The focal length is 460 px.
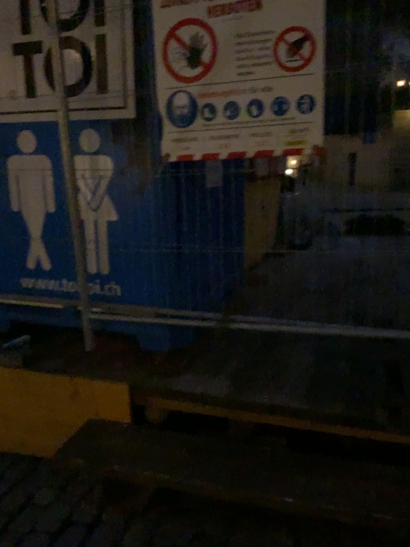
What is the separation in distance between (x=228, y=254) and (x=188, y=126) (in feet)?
4.18

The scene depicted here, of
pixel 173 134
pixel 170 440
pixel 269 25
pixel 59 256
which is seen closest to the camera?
pixel 269 25

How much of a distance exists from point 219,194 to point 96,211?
35.1 inches

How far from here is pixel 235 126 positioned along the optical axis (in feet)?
5.40

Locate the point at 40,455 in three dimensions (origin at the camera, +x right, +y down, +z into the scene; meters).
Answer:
(-0.79, 0.91, 2.21)

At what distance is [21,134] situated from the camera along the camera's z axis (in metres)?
2.04

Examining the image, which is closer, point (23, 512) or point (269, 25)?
point (269, 25)

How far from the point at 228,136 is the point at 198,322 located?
2.50 feet

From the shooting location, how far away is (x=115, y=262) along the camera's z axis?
6.65 feet

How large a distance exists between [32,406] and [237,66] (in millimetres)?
1733

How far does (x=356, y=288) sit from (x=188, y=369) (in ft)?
5.46

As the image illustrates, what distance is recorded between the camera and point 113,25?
1798 mm

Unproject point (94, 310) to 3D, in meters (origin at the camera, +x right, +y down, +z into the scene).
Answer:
(-0.50, 0.19, 2.06)

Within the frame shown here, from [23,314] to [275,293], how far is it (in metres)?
1.63

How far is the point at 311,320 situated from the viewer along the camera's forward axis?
110 inches

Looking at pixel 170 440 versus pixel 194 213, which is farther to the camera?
pixel 194 213

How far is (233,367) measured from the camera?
2.09 m

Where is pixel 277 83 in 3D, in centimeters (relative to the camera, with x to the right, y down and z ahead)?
(25, -63, 157)

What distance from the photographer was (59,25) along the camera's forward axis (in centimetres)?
186

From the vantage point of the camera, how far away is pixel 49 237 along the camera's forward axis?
211 centimetres

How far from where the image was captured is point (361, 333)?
1.70 m

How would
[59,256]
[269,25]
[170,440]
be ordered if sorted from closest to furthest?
1. [269,25]
2. [170,440]
3. [59,256]

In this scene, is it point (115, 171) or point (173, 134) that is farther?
point (115, 171)
